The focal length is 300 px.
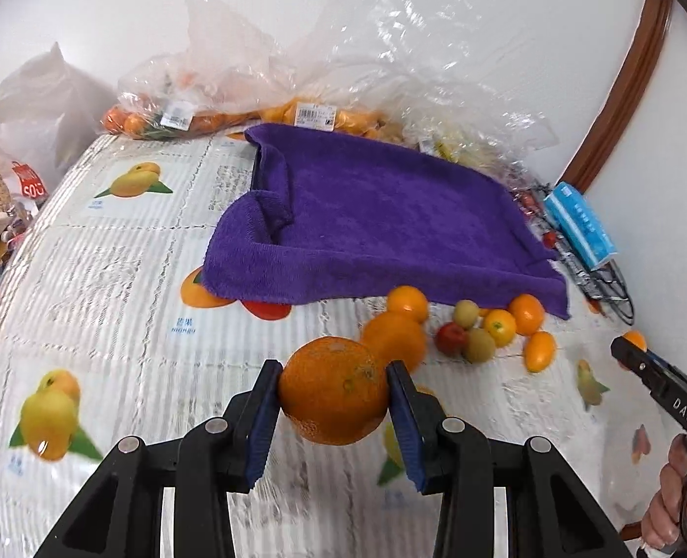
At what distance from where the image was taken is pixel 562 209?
418 millimetres

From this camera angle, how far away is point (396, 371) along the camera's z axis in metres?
0.105

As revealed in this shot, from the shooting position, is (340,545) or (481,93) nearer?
(340,545)

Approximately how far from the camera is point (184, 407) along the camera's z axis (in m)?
0.145

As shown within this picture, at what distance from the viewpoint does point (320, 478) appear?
0.460 ft

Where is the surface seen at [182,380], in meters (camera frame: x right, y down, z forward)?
(-0.096, 0.060, 0.155)

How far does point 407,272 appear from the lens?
22.0cm

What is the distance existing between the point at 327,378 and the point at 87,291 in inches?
7.82

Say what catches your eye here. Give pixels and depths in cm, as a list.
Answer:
- purple towel (387, 225): 29.2 cm
- fruit-print tablecloth (93, 305): 16.1 cm

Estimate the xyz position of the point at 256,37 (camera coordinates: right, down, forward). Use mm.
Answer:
(-84, -245, 222)

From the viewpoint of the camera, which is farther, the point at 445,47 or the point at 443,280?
the point at 445,47

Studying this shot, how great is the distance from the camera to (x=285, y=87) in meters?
0.267

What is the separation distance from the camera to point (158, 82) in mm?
249

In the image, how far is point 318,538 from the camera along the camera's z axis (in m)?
0.118

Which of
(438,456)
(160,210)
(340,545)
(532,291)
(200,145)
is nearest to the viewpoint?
(438,456)

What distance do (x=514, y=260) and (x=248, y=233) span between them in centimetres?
30.1

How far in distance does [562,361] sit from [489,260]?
0.142 meters

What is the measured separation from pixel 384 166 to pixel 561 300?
0.887 feet
